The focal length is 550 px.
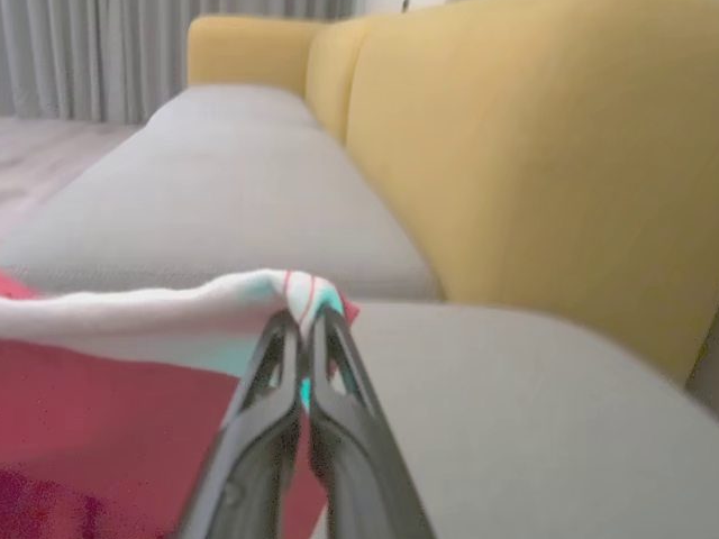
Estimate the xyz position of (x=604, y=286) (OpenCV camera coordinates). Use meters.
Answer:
(0.279, 0.020, 0.665)

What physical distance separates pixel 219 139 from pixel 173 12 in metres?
2.643

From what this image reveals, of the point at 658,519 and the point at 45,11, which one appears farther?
the point at 45,11

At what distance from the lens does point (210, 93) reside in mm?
2175

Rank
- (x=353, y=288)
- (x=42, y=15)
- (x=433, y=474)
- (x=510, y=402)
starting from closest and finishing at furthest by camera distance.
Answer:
(x=433, y=474) → (x=510, y=402) → (x=353, y=288) → (x=42, y=15)

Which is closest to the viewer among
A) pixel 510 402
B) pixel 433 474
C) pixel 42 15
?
pixel 433 474

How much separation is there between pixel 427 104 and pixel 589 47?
1.100 feet

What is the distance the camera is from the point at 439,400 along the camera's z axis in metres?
0.366

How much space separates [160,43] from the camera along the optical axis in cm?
338.8

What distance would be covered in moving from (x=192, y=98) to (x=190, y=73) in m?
0.845

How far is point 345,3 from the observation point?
3506 millimetres

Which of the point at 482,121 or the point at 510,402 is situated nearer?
the point at 510,402

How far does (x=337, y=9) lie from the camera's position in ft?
11.517

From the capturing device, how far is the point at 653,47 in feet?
1.902

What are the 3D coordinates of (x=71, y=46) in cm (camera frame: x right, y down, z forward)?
(-179.6, -139.7, 329.7)

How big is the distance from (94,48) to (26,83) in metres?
0.499

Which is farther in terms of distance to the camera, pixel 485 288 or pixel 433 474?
pixel 485 288

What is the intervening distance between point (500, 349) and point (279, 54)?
255.5 centimetres

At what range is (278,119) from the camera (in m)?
1.655

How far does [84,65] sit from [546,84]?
3.532 metres

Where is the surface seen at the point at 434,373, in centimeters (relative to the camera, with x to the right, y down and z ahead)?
(5.2, 7.3, 39.5)

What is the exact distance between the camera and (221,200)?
77.2cm

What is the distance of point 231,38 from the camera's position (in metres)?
2.665
